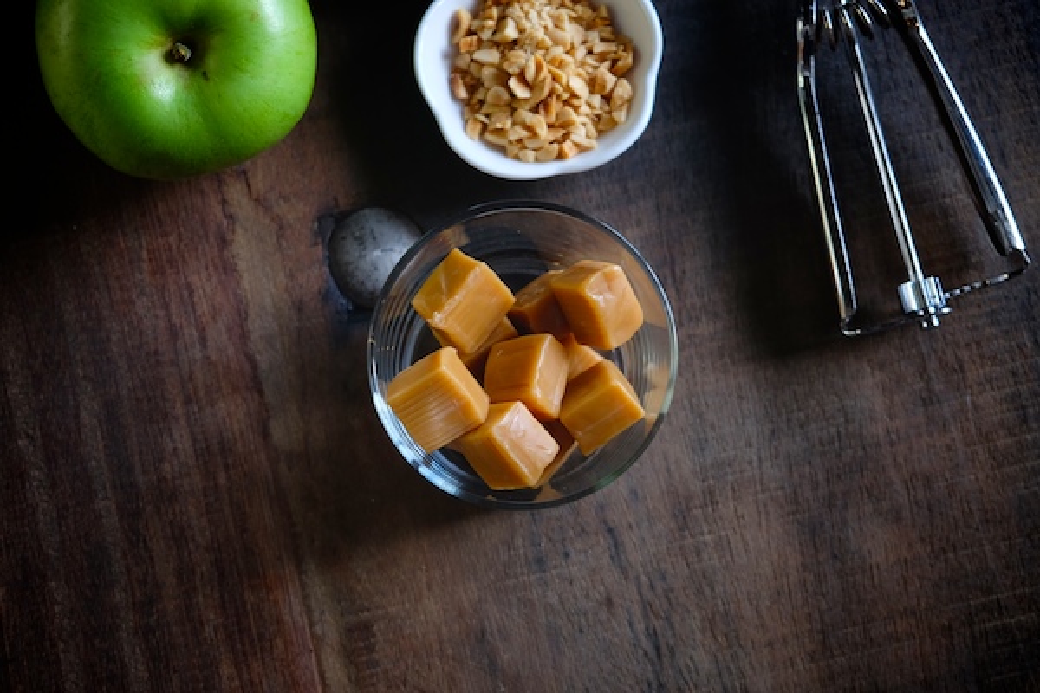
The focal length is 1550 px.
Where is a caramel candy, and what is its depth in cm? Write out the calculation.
Pixel: (437, 399)
Edge pixels: (389, 385), (486, 414)
Apparent size = sqrt((486 - 389)^2 + (414 - 385)^2) = 101 px
True size ≈ 2.5 cm
Depth = focal length * true size / apparent size = 1550 * 2.5 / 101 = 38.4 cm
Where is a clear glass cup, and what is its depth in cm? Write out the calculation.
Pixel: (517, 264)
Edge pixels: (427, 236), (635, 461)
Apparent size = sqrt((635 - 427)^2 + (461 - 236)^2) = 306 px
True size ≈ 8.1 cm
Depth = focal length * true size / apparent size = 1550 * 8.1 / 306 = 41.0 cm
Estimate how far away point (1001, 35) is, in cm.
42.5
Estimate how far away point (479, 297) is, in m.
0.385
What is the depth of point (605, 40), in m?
0.410
